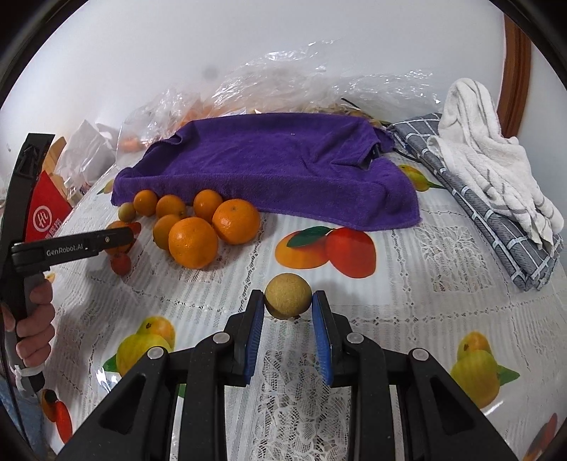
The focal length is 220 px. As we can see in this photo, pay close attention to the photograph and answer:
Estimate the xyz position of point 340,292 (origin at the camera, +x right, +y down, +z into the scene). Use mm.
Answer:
(37, 37, 151)

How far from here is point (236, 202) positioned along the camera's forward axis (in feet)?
0.59

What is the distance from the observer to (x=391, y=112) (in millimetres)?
325

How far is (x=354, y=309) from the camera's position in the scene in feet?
0.47

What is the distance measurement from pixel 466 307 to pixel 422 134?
0.27 m

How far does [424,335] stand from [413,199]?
129 mm

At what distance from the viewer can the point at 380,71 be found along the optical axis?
0.32 meters

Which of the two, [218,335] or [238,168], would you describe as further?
[238,168]

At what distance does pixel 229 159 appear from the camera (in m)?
0.28

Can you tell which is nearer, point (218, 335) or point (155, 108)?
point (218, 335)

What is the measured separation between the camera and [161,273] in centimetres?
17.2

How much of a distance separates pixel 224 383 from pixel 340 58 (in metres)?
0.45

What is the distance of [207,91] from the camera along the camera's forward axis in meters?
0.40

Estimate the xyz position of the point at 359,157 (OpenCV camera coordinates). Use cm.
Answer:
(8.5, -10.0, 23.7)

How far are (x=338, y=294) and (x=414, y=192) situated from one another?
12.9cm

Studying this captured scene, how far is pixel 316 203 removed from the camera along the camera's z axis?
193 mm

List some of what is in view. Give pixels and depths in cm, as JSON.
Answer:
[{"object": "plush purple towel", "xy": [276, 163], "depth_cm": 26.7}]
